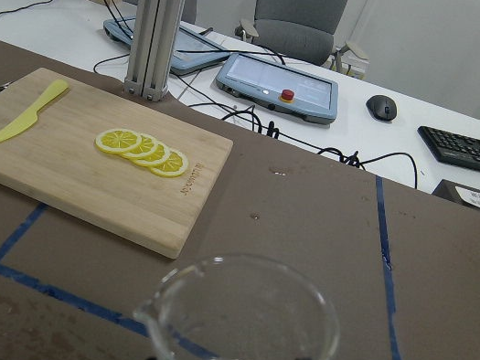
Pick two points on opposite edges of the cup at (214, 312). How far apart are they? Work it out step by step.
Actual size ≈ 20.5 cm
Endpoints: (136, 312), (336, 312)
Apparent size = 336 − 136 = 200 px
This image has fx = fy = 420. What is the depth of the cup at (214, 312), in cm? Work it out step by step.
Distance from the camera = focal length × actual size / apparent size = 420 × 20.5 / 200 = 43.0 cm
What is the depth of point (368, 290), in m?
0.478
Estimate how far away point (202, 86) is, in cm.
101.5
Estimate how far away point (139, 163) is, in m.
0.528
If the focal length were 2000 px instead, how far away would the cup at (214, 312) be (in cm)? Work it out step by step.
Distance from the camera = focal length × actual size / apparent size = 2000 × 20.5 / 200 = 205.0 cm
